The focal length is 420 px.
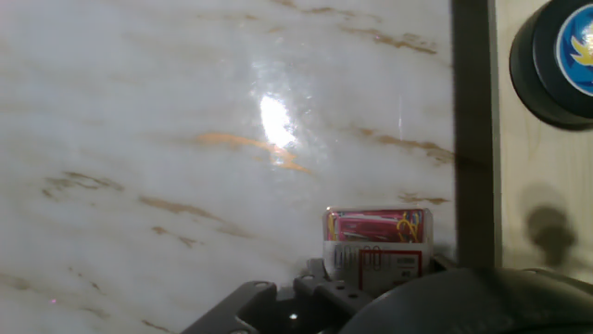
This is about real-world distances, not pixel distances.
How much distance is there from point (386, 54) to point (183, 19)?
188 millimetres

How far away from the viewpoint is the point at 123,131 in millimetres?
383

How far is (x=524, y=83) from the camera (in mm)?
237

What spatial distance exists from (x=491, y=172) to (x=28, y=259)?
16.77 inches

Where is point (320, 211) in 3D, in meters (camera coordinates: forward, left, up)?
(0.380, -0.016, -0.039)

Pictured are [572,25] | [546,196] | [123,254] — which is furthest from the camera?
[123,254]

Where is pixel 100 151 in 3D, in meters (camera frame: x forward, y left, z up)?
(0.382, 0.183, 0.016)

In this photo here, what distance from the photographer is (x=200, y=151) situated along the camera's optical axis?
0.382 m

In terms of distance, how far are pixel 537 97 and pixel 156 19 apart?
1.050ft

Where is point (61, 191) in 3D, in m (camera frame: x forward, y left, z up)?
(0.381, 0.218, -0.021)

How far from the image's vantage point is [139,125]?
0.383m

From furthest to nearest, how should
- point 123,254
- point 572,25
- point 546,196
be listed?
point 123,254
point 546,196
point 572,25

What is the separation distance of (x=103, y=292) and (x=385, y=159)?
0.925ft

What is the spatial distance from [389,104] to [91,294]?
319mm

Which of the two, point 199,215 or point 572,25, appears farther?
point 199,215

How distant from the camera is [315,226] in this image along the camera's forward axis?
0.380m

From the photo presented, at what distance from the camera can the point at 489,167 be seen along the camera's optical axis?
1.249ft

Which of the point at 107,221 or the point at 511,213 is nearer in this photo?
the point at 511,213

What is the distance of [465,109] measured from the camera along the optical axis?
1.253 feet

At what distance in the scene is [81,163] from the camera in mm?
382

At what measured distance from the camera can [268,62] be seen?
1.258ft

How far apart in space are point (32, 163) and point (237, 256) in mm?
204
